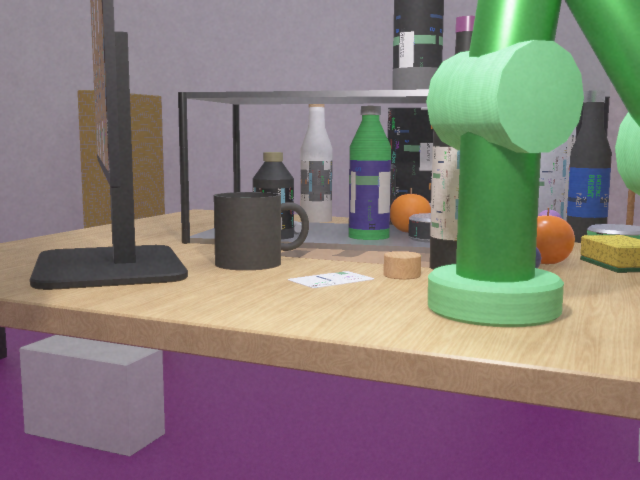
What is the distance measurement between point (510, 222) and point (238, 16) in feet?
11.08

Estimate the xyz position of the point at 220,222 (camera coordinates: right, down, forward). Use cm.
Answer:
(-12.2, -2.1, 85.6)

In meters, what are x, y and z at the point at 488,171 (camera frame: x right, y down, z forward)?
(0.147, -0.060, 0.612)

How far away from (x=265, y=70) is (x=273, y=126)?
0.30 m

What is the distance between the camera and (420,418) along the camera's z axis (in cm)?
259.5

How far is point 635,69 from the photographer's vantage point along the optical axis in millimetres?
589

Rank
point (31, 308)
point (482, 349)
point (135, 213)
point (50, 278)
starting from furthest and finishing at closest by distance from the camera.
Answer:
point (135, 213)
point (50, 278)
point (31, 308)
point (482, 349)

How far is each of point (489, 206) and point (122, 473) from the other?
1.88m

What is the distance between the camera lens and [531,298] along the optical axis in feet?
1.97

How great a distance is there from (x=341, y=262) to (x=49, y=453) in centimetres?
179.7

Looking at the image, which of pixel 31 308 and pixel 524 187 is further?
pixel 31 308

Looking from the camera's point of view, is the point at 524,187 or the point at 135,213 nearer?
the point at 524,187

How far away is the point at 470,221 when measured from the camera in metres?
0.63

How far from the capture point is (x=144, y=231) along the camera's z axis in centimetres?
118.7

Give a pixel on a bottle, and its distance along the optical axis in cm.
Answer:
[369,179], 103.0 cm

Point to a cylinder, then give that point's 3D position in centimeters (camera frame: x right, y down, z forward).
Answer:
(402, 265), at (9.4, 2.9, 80.0)

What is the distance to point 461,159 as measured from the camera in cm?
63.8

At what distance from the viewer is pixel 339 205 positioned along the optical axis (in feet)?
12.78

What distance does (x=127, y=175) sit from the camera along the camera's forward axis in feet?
2.72
